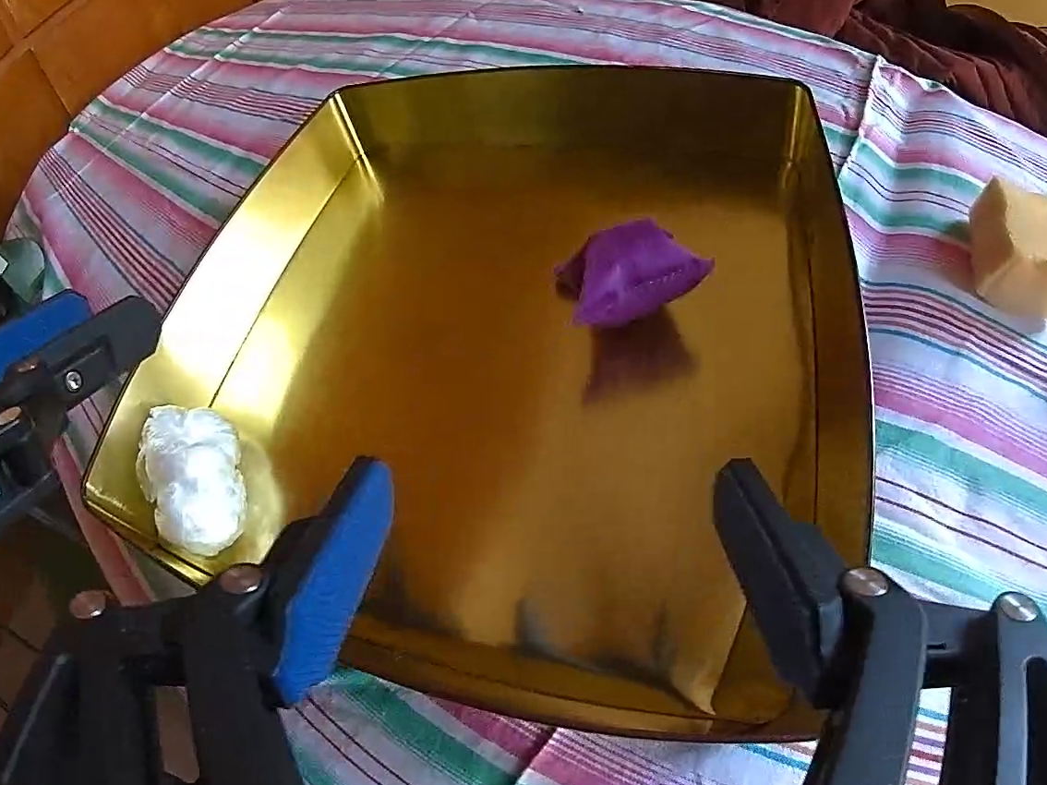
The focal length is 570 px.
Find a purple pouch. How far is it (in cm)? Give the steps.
Position in the image: (628, 270)
Endpoints: (606, 229), (655, 310)
Size in the image = sqrt((655 - 606)^2 + (310 - 229)^2) = 95 px
Physical size: about 3.8 cm
Depth = focal length * physical size / size in the image = 570 * 3.8 / 95 = 22.8 cm
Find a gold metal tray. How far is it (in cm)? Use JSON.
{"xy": [371, 307], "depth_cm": 26.9}
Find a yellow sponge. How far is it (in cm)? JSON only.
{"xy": [1023, 245], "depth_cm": 19.3}
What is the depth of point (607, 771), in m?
0.138
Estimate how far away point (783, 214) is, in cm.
26.5
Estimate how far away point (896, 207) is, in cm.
27.2
